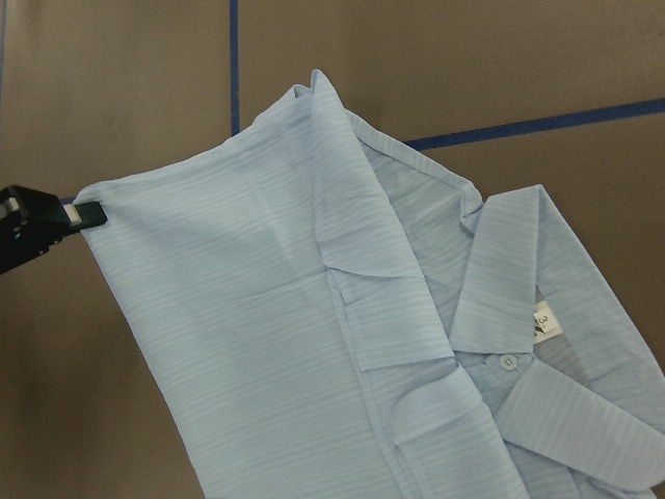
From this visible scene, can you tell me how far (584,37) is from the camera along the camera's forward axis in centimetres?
35.2

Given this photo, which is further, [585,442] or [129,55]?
[129,55]

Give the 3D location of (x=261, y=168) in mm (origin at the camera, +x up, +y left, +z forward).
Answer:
(70, 64, 424)

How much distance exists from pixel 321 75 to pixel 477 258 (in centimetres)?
19.7

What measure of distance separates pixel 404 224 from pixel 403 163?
0.162 feet

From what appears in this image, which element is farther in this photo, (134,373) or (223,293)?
(134,373)

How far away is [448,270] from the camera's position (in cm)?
37.4

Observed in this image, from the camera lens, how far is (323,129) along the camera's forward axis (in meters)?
0.39

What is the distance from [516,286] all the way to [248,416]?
0.24 m

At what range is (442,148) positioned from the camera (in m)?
0.39

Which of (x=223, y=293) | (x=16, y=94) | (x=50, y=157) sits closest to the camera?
(x=223, y=293)

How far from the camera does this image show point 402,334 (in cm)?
35.8

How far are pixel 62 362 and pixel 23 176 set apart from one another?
244 millimetres

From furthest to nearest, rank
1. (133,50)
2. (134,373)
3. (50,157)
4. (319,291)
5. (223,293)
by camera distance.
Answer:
(50,157) > (133,50) > (134,373) > (223,293) > (319,291)

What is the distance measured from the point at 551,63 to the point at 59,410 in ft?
1.95

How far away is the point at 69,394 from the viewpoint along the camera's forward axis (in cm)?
53.3

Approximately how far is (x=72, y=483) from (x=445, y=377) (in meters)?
0.43

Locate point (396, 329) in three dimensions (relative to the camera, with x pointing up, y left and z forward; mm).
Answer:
(-61, -47, 361)

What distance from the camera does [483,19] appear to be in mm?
384

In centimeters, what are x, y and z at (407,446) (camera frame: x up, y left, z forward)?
(-14.4, -5.4, 34.8)

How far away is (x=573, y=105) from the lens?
1.152ft

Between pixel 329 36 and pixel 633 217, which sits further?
pixel 329 36

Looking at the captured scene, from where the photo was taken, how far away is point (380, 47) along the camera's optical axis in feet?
1.38
